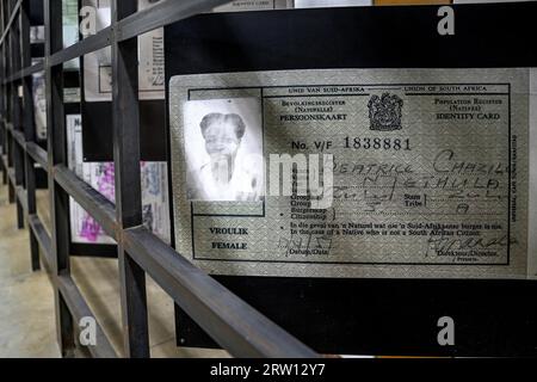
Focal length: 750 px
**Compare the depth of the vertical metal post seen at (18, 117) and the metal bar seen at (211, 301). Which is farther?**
the vertical metal post

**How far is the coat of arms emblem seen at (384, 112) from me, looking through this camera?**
1.4 m

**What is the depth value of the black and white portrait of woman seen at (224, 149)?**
1.5 m

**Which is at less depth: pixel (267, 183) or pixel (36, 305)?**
pixel (267, 183)

